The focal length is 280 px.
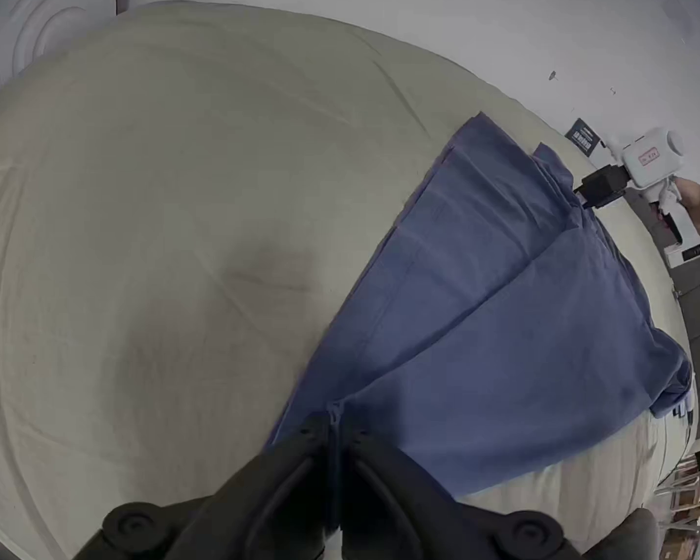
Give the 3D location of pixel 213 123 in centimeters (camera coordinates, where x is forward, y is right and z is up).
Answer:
(17.9, -10.5, 12.6)

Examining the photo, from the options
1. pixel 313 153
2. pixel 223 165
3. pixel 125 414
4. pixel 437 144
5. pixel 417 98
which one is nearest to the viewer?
pixel 125 414

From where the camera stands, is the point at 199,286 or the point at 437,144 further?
the point at 437,144

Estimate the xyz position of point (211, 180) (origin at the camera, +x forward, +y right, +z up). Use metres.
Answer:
(0.154, -0.086, 0.064)

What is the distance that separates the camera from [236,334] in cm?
12.0

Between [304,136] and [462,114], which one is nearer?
[304,136]

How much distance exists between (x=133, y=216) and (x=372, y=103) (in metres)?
0.25

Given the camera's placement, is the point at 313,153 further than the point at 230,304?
Yes

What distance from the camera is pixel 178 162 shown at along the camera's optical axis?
6.03 inches

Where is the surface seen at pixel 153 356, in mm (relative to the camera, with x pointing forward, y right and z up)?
(102, -90, -34)

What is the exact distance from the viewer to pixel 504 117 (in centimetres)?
46.8

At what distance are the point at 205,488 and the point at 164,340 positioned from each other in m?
0.07

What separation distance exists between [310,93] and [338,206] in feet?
0.51

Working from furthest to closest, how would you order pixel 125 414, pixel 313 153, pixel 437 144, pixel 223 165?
pixel 437 144, pixel 313 153, pixel 223 165, pixel 125 414

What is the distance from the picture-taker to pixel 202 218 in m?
0.14

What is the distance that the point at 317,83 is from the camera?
0.825 ft

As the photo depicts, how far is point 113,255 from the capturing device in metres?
0.12

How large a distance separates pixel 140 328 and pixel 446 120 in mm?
376

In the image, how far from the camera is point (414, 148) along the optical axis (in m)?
0.24

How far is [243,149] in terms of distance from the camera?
17.3 cm

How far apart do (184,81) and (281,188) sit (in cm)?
19.2

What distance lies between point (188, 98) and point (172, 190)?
12.4 centimetres

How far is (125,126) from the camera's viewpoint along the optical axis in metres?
0.15
